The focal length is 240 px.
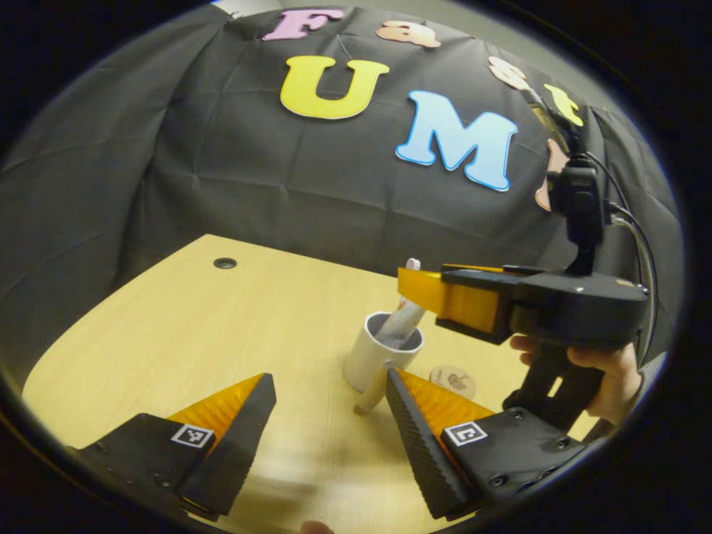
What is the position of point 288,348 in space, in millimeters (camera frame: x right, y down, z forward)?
(-101, 142, 334)

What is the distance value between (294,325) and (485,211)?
2.403 ft

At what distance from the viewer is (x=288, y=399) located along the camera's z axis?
0.24 metres

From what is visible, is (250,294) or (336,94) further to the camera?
(336,94)

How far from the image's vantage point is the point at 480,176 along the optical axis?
2.218ft

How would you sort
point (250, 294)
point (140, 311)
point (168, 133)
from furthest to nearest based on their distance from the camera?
point (168, 133)
point (250, 294)
point (140, 311)

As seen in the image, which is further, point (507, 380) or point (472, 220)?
point (472, 220)

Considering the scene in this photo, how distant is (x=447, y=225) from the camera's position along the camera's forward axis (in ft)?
2.45

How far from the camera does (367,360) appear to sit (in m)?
0.27

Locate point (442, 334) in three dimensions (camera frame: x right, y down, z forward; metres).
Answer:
(0.193, 0.163, 0.478)

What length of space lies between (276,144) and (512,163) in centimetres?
82.1

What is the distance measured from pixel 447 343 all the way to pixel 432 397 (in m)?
0.38

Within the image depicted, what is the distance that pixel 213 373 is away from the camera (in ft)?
0.78

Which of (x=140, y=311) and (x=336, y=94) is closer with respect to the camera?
(x=140, y=311)

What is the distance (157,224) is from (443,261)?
114.2 centimetres

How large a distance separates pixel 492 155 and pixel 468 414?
0.88 metres

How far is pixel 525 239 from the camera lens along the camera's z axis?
70.3cm

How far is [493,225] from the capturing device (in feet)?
2.41

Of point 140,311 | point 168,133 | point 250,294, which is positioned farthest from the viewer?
point 168,133

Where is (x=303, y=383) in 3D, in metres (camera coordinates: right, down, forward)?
(-0.065, 0.175, 0.273)

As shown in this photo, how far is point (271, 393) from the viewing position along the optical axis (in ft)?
0.41

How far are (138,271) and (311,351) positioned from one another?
1019 mm

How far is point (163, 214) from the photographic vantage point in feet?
2.33
